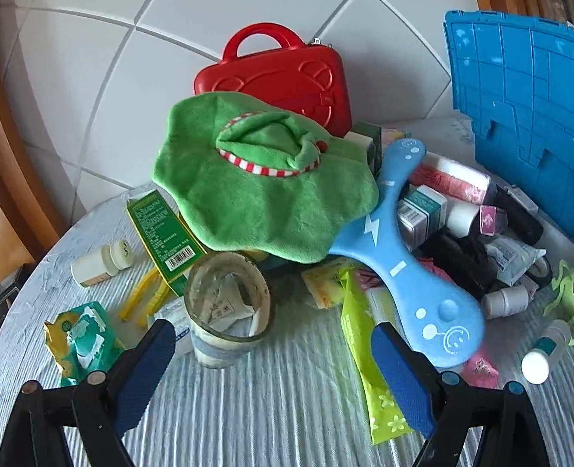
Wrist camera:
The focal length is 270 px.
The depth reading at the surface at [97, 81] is 45.6 cm.
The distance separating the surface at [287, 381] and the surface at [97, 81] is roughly 74.7 cm.
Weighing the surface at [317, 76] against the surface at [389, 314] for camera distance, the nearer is the surface at [389, 314].
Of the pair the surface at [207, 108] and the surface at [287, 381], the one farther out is the surface at [207, 108].
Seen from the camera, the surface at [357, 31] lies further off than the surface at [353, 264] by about 28.8 cm.
